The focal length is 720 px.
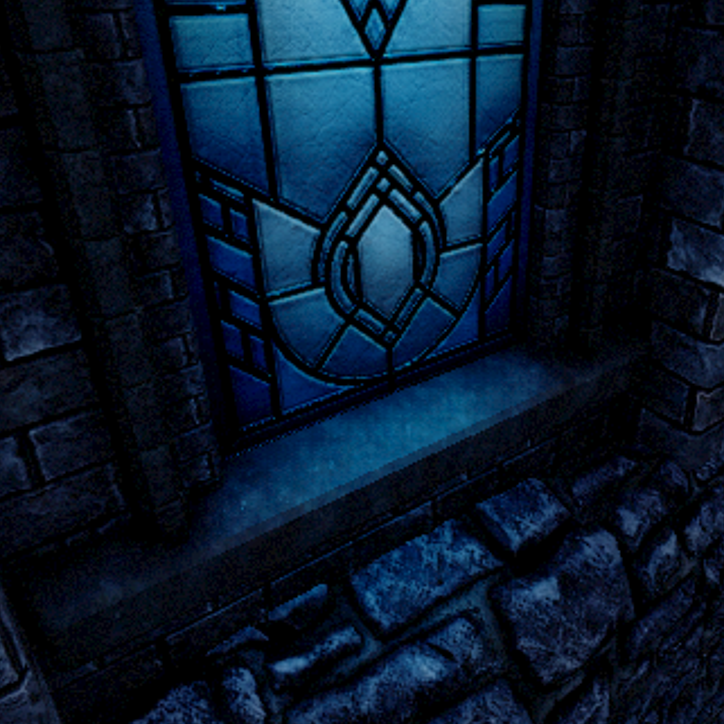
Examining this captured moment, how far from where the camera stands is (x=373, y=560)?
2915 mm

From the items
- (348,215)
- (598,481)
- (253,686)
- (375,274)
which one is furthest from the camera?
(598,481)

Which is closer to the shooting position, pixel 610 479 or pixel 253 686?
pixel 253 686

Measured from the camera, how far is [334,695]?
2.59 meters

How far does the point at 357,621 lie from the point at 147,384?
52.9 inches

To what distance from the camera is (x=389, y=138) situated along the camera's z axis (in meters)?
2.21

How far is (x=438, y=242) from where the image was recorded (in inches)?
98.0

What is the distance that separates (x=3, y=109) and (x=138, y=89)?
27 centimetres

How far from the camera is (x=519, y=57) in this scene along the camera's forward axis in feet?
7.63

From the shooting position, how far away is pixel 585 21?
2296mm

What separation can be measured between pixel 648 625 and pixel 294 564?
173 cm

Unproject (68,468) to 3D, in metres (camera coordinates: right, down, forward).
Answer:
(-0.74, 0.27, 2.09)

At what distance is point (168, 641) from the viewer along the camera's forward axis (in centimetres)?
253

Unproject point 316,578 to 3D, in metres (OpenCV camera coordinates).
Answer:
(-0.14, 0.80, 2.79)

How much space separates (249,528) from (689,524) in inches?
89.6

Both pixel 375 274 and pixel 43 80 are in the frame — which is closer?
pixel 43 80

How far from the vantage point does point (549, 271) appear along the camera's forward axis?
2.74 m

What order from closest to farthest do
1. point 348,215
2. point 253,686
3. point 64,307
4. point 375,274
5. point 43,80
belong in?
point 43,80, point 64,307, point 348,215, point 375,274, point 253,686

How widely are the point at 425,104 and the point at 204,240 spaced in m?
0.79

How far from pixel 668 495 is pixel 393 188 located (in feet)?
7.15

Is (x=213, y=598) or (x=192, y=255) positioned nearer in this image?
(x=192, y=255)

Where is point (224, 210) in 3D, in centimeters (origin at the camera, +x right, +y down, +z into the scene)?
(-35, -42, 206)

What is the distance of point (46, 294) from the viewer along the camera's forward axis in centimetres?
186
